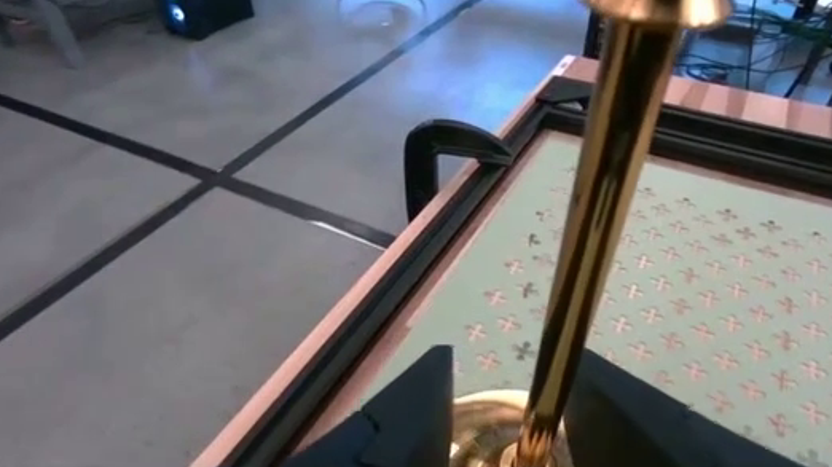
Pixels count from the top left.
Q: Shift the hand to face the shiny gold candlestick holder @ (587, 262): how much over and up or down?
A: Right: 7 mm, up: 34 mm
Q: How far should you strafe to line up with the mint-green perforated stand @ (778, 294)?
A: Right: 97 mm
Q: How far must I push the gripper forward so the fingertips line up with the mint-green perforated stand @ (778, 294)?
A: About 66 mm
